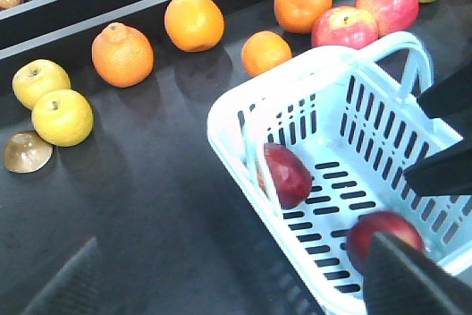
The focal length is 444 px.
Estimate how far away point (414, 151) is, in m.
0.465
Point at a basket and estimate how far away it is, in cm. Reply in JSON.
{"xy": [227, 127], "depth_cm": 48.5}
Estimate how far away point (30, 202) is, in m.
0.618
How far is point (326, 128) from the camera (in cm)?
59.3
